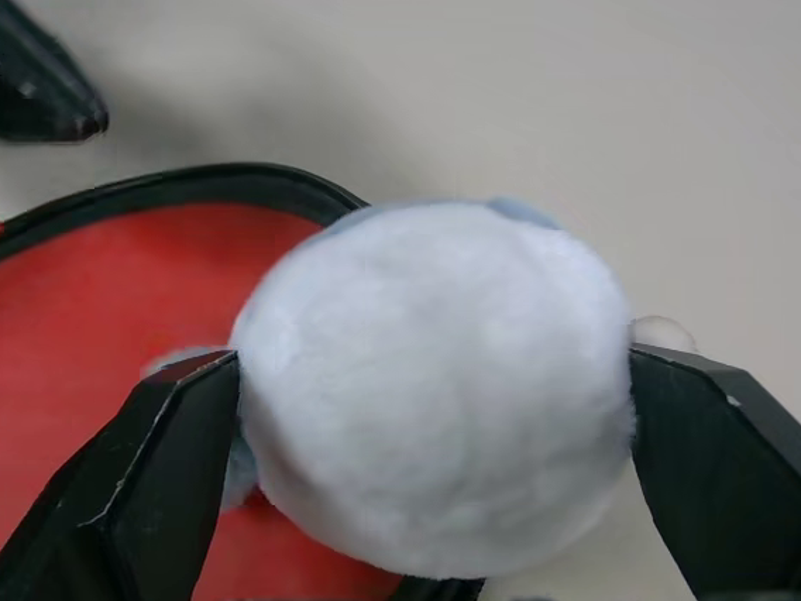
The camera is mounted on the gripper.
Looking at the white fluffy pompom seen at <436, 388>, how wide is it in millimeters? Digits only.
62
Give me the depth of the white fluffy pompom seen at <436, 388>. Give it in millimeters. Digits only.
81
